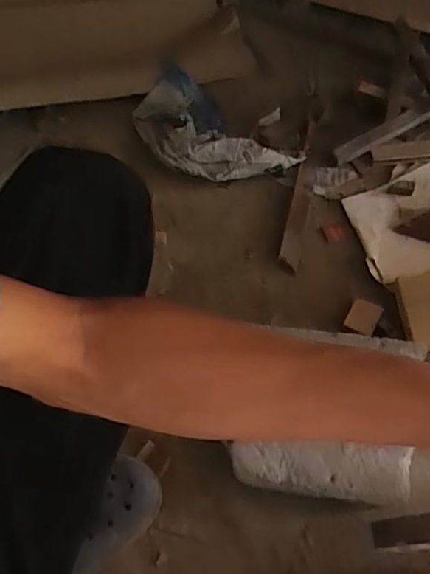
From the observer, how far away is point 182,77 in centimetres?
98.8

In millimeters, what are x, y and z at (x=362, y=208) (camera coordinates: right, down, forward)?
(240, -127, 864)

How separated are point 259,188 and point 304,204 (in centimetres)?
7.8

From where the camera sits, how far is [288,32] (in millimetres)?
1030

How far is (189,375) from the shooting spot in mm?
319

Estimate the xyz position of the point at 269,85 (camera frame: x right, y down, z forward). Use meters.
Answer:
(0.103, -0.376, 1.004)

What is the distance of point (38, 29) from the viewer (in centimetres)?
95.6

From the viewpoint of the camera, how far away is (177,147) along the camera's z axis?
0.894 metres

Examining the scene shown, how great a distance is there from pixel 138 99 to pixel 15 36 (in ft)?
0.750

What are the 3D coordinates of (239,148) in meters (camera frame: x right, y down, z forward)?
(0.041, -0.230, 0.897)

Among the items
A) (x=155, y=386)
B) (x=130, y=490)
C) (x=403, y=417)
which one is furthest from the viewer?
(x=130, y=490)

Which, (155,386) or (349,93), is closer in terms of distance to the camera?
(155,386)

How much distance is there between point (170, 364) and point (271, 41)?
890 millimetres

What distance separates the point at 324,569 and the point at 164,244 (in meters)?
0.512

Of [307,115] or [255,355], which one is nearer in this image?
[255,355]

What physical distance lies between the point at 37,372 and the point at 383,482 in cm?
44.3

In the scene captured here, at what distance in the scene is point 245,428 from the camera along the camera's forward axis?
32.2 cm

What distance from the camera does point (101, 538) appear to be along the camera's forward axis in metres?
0.590

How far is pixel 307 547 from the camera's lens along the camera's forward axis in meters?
0.634

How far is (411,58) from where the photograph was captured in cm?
94.7

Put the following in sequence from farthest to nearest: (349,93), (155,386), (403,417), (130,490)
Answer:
(349,93), (130,490), (155,386), (403,417)

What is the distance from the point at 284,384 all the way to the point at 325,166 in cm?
66.1

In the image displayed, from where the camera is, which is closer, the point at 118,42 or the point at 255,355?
the point at 255,355
